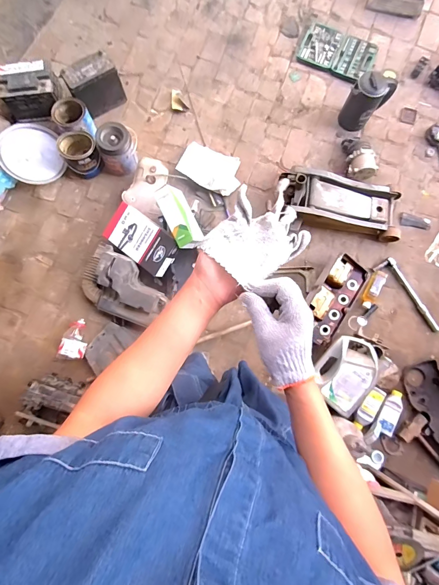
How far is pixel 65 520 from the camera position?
0.675ft

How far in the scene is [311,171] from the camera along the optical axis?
1487 mm

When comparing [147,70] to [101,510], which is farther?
[147,70]

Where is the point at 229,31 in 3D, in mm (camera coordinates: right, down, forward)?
(55, -1407, 1775)

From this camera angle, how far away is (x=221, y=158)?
160.5 centimetres

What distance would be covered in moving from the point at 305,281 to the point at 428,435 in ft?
2.620

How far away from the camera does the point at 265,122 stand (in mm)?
1678

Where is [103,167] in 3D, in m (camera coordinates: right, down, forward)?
(-0.553, -0.594, 1.568)

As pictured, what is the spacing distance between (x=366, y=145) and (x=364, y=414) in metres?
1.201

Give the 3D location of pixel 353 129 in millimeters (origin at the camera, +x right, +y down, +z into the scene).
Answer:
(657, -797, 1613)

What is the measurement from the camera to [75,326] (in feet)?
4.541

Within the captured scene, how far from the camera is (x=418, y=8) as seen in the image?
1765mm

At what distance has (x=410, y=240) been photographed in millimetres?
1553

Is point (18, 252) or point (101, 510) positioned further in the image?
point (18, 252)

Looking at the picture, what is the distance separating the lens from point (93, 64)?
4.868 ft

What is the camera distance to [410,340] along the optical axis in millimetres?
1449

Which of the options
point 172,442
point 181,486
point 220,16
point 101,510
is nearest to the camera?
point 101,510

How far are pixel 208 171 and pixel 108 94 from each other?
0.597 m

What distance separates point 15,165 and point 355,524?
1.808 metres

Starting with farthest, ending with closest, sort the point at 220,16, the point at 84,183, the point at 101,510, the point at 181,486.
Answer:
the point at 220,16 → the point at 84,183 → the point at 181,486 → the point at 101,510

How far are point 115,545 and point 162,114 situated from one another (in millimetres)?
1824

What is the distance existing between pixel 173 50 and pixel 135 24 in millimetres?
251

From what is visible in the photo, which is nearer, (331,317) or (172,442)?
(172,442)
